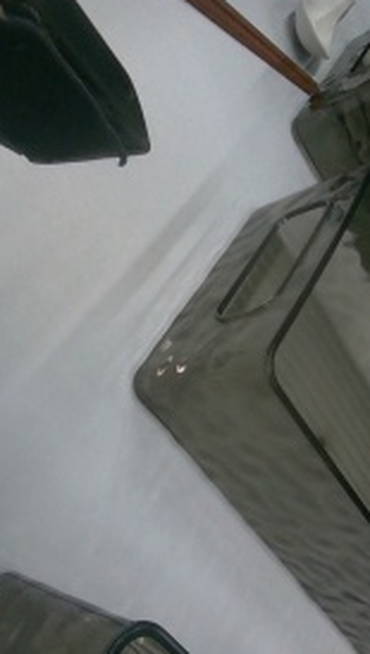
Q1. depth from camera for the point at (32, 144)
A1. The point at (32, 144) sits about 8.1 cm away.

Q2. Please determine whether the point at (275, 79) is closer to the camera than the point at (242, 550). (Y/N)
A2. N

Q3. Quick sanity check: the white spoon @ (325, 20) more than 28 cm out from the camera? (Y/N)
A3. Y

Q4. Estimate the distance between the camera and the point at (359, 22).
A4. Its depth is about 45.1 cm.

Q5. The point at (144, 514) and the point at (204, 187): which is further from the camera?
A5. The point at (204, 187) is deeper.

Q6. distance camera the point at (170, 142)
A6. Its depth is about 27.0 cm.

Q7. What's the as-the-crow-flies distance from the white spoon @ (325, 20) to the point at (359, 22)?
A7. I'd say 9.1 cm.

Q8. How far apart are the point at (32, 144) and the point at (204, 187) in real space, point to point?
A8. Just about 21.0 cm.

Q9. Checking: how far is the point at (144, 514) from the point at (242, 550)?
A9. Estimated: 6.8 cm.

